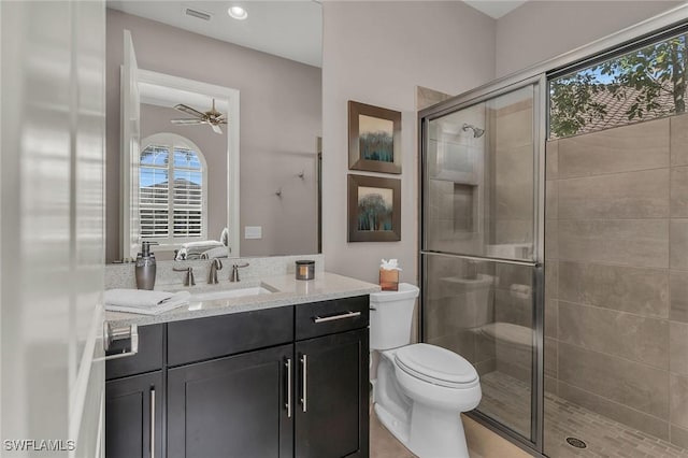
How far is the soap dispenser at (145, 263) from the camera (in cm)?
136.6
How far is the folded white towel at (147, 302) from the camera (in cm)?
112.2
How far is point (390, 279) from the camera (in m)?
2.00
